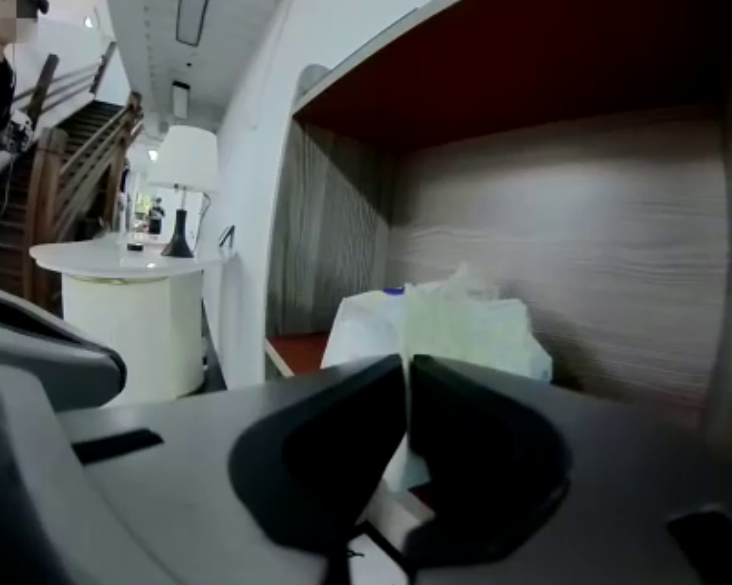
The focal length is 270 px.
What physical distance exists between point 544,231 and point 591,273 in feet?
0.15

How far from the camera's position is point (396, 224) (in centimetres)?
29.9

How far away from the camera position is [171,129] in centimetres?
64.3

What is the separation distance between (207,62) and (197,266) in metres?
3.16

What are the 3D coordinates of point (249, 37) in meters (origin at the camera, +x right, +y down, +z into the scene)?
(-1.232, -2.271, 1.843)

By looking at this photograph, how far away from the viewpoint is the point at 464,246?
0.23 metres

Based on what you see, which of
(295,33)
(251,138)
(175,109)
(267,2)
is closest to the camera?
(295,33)

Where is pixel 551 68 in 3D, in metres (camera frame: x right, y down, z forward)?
(0.095, -0.115, 0.091)

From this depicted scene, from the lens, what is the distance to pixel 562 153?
147 mm

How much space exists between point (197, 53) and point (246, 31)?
0.83 meters

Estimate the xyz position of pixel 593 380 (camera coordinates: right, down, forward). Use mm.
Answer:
(148, 68, 149)

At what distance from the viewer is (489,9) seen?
67mm

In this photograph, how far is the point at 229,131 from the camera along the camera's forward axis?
202.3 centimetres

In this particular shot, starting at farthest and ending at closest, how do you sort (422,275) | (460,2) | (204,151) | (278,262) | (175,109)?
(175,109) > (204,151) > (422,275) > (278,262) > (460,2)

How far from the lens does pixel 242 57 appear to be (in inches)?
85.37

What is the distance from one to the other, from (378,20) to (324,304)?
0.48 meters

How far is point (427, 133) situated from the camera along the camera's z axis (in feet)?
0.71

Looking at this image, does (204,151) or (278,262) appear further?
(204,151)

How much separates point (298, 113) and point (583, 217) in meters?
0.24

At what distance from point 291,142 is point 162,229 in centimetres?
463.0

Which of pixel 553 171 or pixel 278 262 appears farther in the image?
pixel 278 262

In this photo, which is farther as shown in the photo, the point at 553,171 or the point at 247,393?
the point at 553,171

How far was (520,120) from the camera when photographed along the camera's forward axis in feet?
0.52
